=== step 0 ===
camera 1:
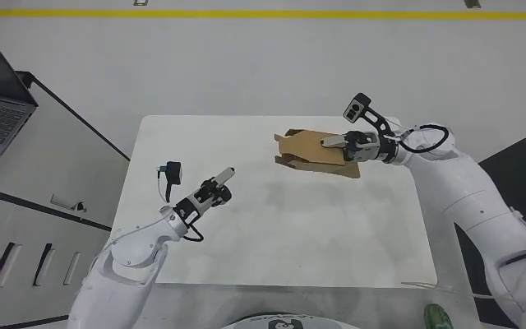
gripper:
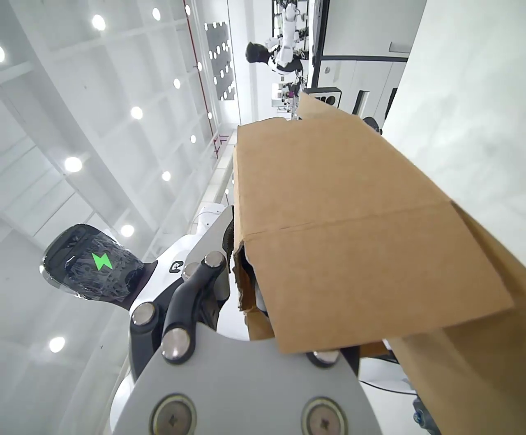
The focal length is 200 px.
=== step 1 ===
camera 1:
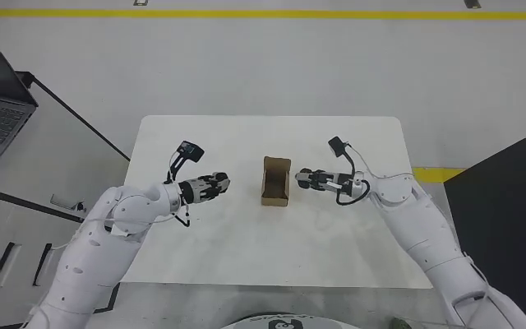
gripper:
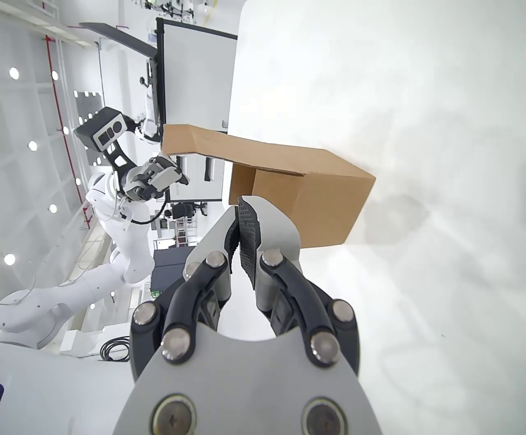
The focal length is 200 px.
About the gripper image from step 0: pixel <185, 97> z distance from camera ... 5.19 meters
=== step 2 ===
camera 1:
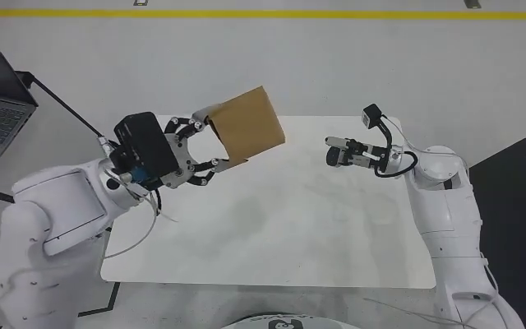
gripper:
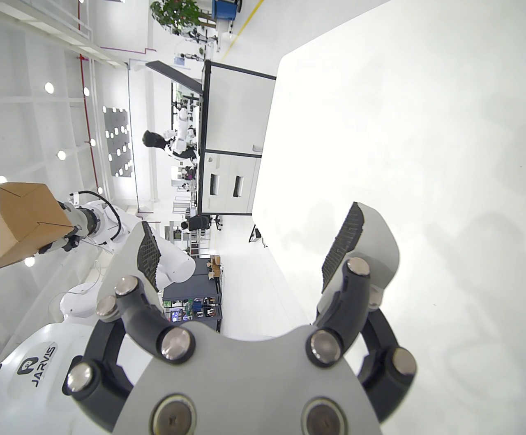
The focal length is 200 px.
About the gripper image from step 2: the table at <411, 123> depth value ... 0.24 meters
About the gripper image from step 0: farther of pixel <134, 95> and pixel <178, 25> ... pixel <178, 25>
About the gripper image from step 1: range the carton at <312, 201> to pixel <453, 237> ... 0.10 meters
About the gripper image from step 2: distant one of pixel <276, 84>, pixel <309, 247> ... pixel <276, 84>
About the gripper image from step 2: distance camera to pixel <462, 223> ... 0.19 meters
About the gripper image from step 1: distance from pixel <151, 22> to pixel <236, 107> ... 6.83 meters
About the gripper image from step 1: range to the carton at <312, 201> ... 0.17 meters
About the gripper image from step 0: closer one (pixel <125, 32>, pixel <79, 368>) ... pixel <79, 368>
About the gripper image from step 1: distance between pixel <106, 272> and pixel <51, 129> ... 7.03 meters
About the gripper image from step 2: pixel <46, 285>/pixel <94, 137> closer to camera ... pixel <46, 285>
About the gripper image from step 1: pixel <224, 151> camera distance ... 0.15 meters
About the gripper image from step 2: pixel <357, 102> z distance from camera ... 0.33 meters
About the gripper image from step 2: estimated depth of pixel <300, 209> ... 0.50 meters
